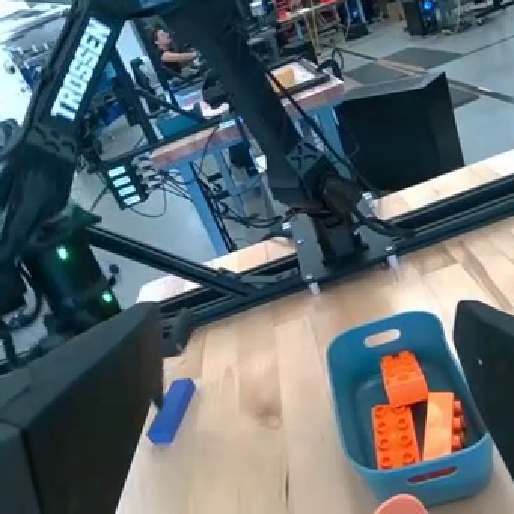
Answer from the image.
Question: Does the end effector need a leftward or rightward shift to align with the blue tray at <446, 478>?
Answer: right

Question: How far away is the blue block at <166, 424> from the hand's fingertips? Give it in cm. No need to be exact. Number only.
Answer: 44

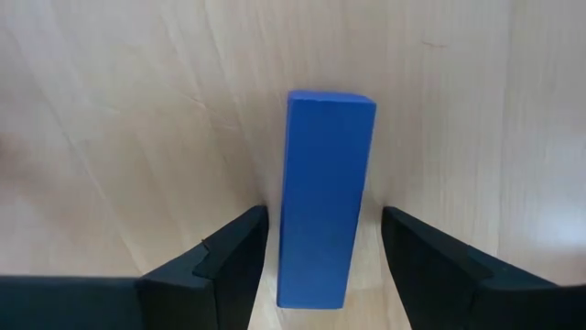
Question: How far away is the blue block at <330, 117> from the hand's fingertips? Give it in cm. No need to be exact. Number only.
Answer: 4

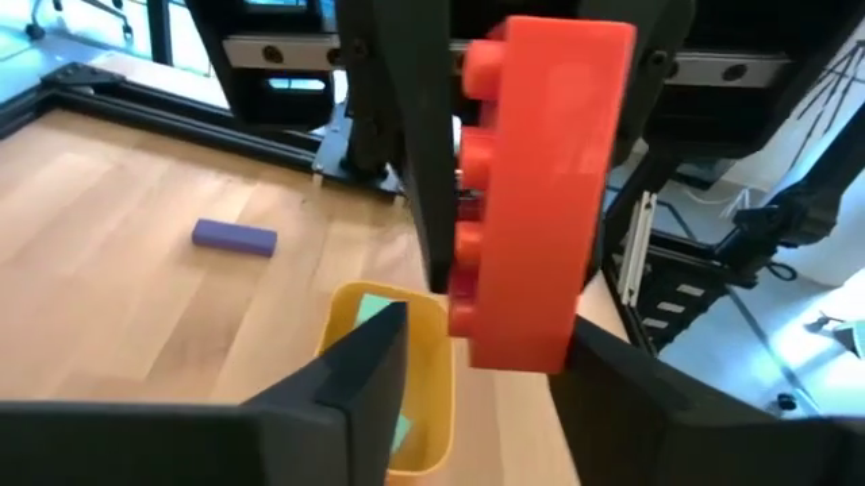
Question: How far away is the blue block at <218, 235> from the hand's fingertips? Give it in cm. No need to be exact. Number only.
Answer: 39

